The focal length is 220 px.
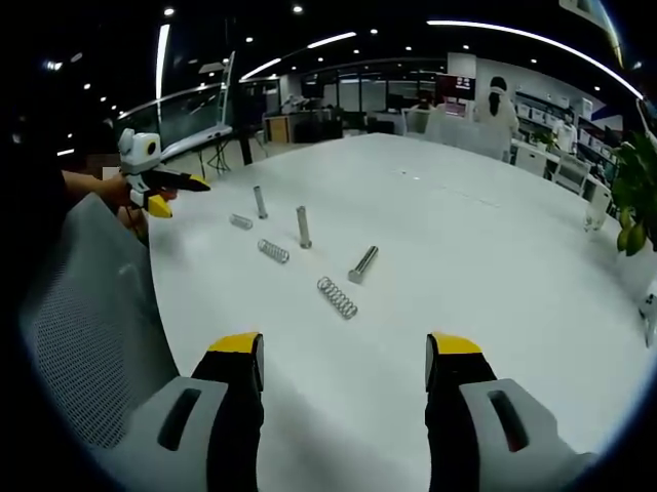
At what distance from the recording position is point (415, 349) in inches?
6.58

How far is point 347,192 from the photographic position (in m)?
0.449

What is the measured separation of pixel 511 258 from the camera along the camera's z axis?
24.7 centimetres

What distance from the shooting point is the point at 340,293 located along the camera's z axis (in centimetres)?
22.5

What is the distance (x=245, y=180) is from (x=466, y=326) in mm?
614

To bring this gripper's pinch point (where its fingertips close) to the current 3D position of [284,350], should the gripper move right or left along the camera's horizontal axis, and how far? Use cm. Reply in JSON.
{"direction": "left", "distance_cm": 5.1}

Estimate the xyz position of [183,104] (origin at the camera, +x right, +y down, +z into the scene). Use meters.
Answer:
(-3.685, -3.336, 3.432)

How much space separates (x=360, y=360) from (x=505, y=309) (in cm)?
17.3

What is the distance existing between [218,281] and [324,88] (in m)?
6.094

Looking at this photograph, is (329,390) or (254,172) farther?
(254,172)

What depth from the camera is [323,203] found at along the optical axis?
408 millimetres

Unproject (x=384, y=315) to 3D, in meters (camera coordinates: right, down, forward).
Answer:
(0.047, 0.071, 0.202)

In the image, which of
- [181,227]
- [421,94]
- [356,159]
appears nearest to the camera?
[181,227]

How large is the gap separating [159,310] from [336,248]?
10.28 inches

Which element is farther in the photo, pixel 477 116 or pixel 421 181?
pixel 477 116

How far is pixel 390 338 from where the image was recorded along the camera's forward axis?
0.179m

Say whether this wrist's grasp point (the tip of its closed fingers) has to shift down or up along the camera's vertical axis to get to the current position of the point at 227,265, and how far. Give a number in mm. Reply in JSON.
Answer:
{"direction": "up", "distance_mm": 29}

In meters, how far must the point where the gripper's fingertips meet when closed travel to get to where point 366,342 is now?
0.064

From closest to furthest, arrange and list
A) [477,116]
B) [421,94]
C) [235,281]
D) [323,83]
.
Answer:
[235,281]
[477,116]
[421,94]
[323,83]

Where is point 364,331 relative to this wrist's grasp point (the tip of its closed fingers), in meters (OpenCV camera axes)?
(0.022, 0.020, 0.063)

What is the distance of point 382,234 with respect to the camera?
12.42 inches

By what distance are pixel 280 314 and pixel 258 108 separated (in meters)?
6.258

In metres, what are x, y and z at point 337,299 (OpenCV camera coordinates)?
(0.001, 0.059, 0.220)

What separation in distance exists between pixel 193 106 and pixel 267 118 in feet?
6.519

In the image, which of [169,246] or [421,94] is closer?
[169,246]

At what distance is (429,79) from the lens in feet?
10.864

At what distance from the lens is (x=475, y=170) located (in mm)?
598
